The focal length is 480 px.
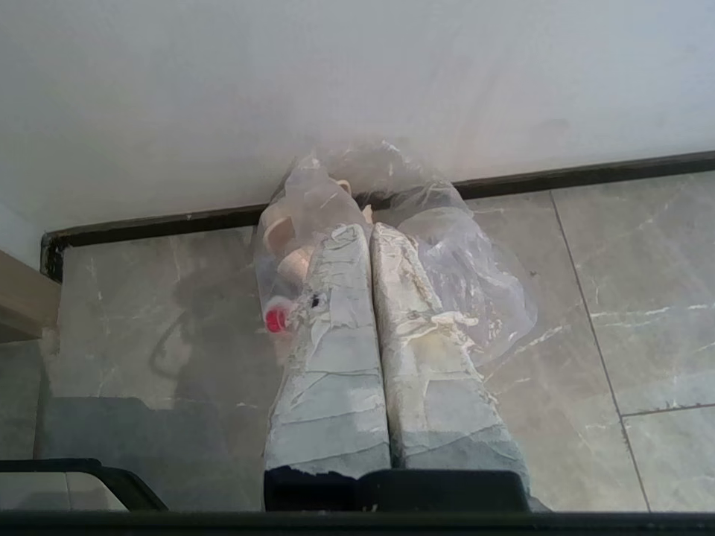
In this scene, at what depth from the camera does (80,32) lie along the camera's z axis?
16.36 inches

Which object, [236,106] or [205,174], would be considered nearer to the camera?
[236,106]

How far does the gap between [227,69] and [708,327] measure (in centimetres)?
74.9

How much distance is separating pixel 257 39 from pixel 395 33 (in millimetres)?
134

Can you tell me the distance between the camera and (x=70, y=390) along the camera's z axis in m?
0.67

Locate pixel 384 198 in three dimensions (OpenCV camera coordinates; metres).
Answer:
(0.040, -0.110, 0.776)

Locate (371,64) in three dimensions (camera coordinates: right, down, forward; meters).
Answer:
(0.013, -0.214, 0.511)

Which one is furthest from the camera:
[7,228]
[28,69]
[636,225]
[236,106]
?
[636,225]

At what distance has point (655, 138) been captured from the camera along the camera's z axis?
0.74 m

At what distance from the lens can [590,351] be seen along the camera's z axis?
0.72 metres

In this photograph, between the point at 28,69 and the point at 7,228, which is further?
the point at 7,228

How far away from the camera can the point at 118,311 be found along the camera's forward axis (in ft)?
2.33

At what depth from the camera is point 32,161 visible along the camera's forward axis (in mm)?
562

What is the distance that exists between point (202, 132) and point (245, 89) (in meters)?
0.09

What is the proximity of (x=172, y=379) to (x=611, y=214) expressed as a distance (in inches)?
28.56

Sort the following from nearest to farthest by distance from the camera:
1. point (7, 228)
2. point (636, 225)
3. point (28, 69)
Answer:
point (28, 69) → point (7, 228) → point (636, 225)

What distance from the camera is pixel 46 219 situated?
0.69m

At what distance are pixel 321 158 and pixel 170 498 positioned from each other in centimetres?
49.8

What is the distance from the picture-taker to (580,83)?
0.59m

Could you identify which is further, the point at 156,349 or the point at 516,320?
the point at 156,349

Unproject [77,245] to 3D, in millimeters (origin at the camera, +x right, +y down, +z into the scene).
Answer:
(-451, -36, 746)

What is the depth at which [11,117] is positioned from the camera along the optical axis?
49.3 cm

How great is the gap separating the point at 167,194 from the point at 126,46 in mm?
269
